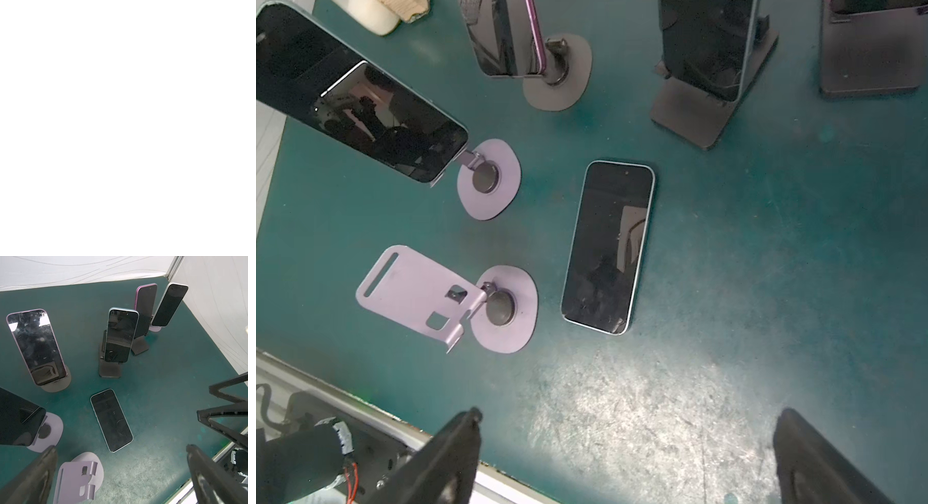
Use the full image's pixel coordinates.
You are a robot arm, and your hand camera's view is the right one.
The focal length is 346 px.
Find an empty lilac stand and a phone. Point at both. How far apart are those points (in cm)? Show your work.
Empty lilac stand: pixel (446, 299), depth ~ 29.3 cm
Phone: pixel (609, 248), depth ~ 32.1 cm
Offset across the image ~ 14.3 cm
Depth offset = 32.1 - 29.3 = 2.8 cm
Total distance = sqrt(offset across the image**2 + depth offset**2) = sqrt(14.3**2 + 2.8**2) = 14.6 cm
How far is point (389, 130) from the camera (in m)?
0.29
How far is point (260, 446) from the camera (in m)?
0.32
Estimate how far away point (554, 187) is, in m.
0.36
